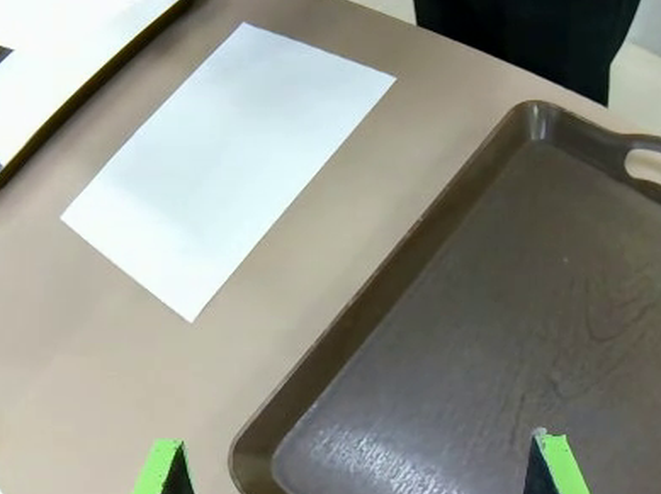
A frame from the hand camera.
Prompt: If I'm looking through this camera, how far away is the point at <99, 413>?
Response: The camera is 51.9 cm from the point at <99, 413>.

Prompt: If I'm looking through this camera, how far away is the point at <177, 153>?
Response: The camera is 63.2 cm from the point at <177, 153>.

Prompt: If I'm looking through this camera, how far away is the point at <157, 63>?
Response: The camera is 71.4 cm from the point at <157, 63>.

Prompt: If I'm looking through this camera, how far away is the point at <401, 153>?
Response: The camera is 53.1 cm from the point at <401, 153>.

